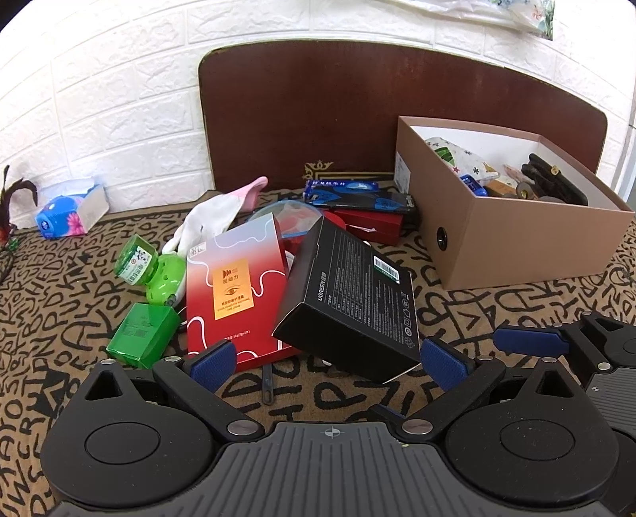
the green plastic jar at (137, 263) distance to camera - 9.3 inches
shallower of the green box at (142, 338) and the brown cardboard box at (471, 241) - The green box
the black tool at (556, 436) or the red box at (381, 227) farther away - The red box
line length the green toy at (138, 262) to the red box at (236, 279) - 4.0 inches
